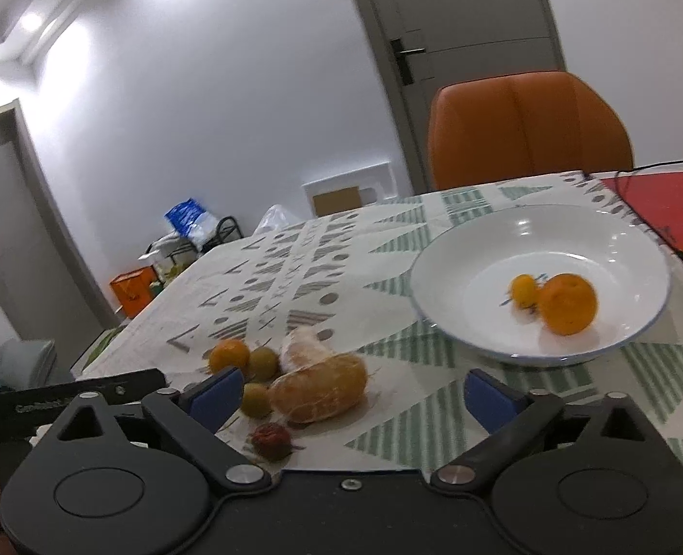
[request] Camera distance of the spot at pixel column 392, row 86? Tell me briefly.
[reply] It's 1.49 meters away.
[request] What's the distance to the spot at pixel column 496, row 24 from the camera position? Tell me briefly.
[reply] It's 1.22 meters away.
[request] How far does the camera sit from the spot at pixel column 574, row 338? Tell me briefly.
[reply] 0.20 meters from the camera.
